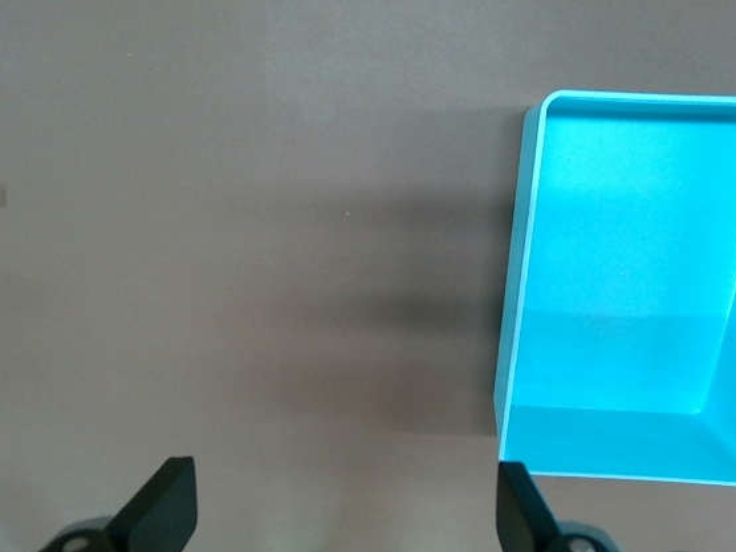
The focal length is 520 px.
Compare the depth of the surface at (x=169, y=33) and the surface at (x=451, y=433); which is closer to the camera? Use a full sentence.
The surface at (x=169, y=33) and the surface at (x=451, y=433) differ in depth, and the closer of them is the surface at (x=169, y=33).
Range to the bin at pixel (x=528, y=418)? Use a full sentence.
The bin at pixel (x=528, y=418) sits 51.1 cm from the camera.
At what distance from the camera does the surface at (x=586, y=297) appear? Use a full sentence.
Along the camera's viewing axis, the surface at (x=586, y=297) is 49.2 cm out.
Which is nearer in depth, the surface at (x=174, y=35) or the surface at (x=271, y=360)? Use a full sentence.
The surface at (x=174, y=35) and the surface at (x=271, y=360) differ in depth, and the closer of them is the surface at (x=174, y=35).
Give me the depth of the surface at (x=617, y=397). Use a full sentence.
Seen from the camera, the surface at (x=617, y=397) lies at a depth of 52.0 cm.
Please estimate how far the bin at pixel (x=528, y=418) lies from the surface at (x=169, y=33). Use a full sentence.
The straight-line distance between the bin at pixel (x=528, y=418) and the surface at (x=169, y=33) is 49.3 cm.
What's the z-distance of the surface at (x=36, y=121) from the camera? Use a full sentence.
Seen from the camera, the surface at (x=36, y=121) lies at a depth of 49.2 cm.
Find the real distance, not the image one, between the surface at (x=451, y=433) and the surface at (x=174, y=35). Use a full sentence.
The real-world distance between the surface at (x=451, y=433) and the surface at (x=174, y=35) is approximately 47.3 cm.
